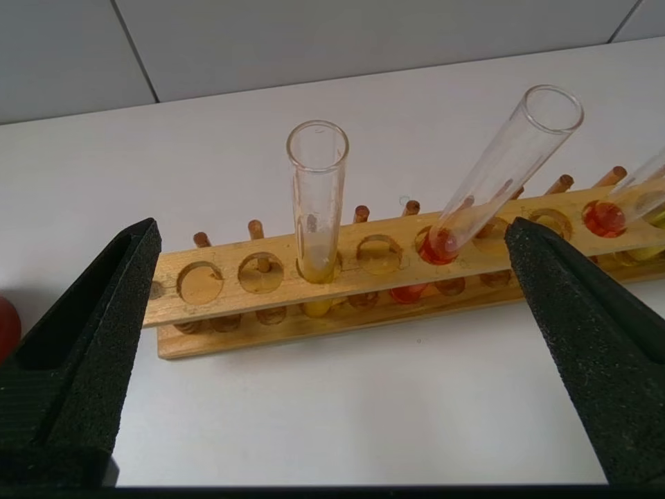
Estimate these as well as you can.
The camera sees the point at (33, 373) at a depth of 7.0 centimeters.
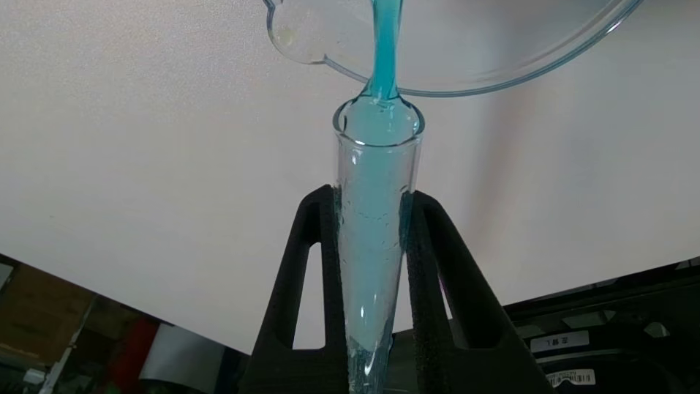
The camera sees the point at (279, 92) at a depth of 19.1 centimeters.
